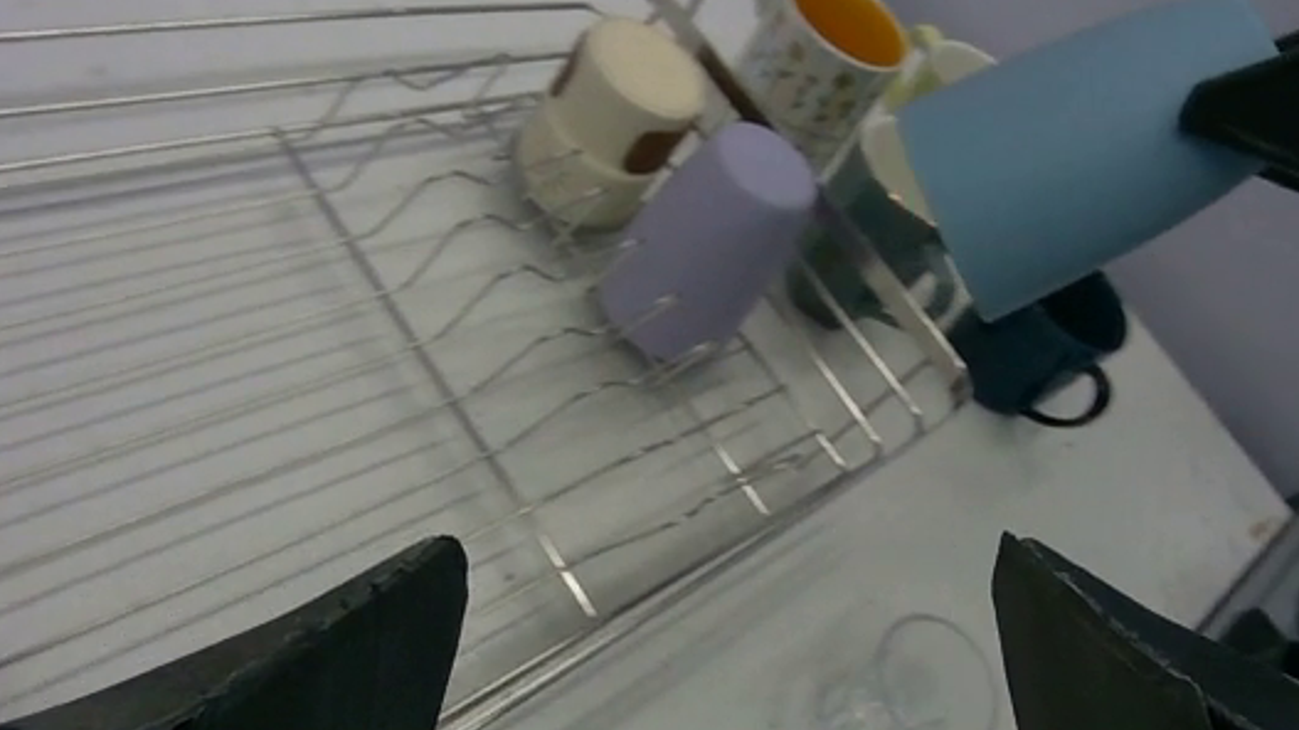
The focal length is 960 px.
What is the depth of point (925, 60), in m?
0.629
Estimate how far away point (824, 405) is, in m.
0.566
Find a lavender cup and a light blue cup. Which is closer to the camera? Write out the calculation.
Lavender cup: at (716, 235), depth ≈ 43.0 cm
Light blue cup: at (1056, 161), depth ≈ 28.5 cm
Compare the depths: 28.5 < 43.0
Closer to the camera: light blue cup
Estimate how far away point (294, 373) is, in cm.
41.8
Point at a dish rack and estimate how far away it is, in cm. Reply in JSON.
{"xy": [282, 334], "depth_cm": 42.4}
